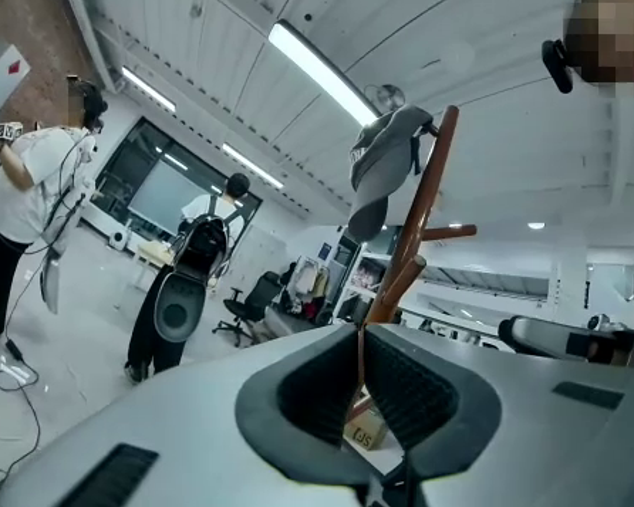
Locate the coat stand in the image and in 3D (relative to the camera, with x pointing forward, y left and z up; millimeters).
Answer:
(407, 242), at (273, -121, 13)

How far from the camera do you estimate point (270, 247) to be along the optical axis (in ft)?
16.733

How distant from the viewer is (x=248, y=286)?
16.042ft

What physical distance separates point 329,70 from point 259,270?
4415 mm

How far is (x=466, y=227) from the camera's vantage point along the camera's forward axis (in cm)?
27.0

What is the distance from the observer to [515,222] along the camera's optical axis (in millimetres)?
2050

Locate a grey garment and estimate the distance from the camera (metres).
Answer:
[385, 151], 0.261 metres

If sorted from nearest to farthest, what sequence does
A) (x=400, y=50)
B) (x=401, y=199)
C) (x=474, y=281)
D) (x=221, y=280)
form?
1. (x=400, y=50)
2. (x=474, y=281)
3. (x=401, y=199)
4. (x=221, y=280)

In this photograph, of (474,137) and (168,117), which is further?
(168,117)

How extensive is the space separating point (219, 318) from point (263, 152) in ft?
9.468

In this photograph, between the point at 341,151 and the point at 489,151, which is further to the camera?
the point at 341,151

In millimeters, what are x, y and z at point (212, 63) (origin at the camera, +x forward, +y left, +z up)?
(1942, 1384, 2205)

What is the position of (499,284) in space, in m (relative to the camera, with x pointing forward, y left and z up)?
(1.481, -1.568, -0.332)

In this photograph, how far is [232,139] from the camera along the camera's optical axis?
363.1cm

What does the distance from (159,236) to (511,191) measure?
20.165ft

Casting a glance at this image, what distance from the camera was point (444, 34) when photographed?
768 mm

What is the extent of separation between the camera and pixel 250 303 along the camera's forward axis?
349.2cm

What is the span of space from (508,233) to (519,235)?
0.168 metres

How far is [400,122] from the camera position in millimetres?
274
